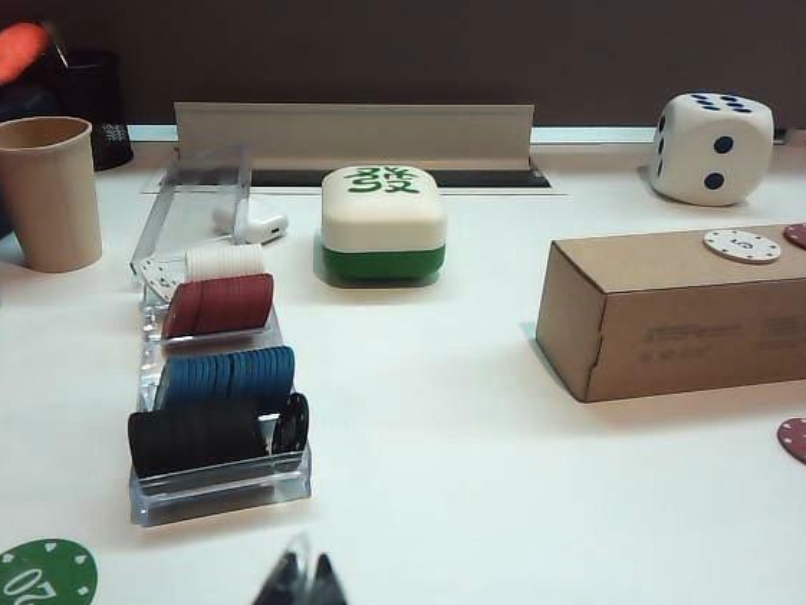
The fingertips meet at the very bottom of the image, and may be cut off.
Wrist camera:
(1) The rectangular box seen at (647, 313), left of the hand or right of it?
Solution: In the photo, the rectangular box seen at (647, 313) is found to the right of the gripper.
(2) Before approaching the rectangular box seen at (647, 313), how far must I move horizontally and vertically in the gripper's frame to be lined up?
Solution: To line the gripper up with the rectangular box seen at (647, 313) in its own frame, it should move 5.7 inches to the right and 3.0 inches down.
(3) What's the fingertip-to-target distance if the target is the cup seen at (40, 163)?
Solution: Distance from the claw tips to the cup seen at (40, 163) is estimated at 15.9 inches.
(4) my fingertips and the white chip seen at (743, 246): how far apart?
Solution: Measured at the fingertips, my distance to the white chip seen at (743, 246) is 13.6 inches.
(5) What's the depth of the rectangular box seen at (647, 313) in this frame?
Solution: The rectangular box seen at (647, 313) has a depth from the camera of 12.8 inches.
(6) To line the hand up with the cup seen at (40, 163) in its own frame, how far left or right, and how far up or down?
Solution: To line the gripper up with the cup seen at (40, 163) in its own frame, it should move 8.0 inches to the left and 1.4 inches down.
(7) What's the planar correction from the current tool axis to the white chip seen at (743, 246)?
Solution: To center the white chip seen at (743, 246) on the tool axis, the gripper moves 8.3 inches to the right and 2.3 inches down.
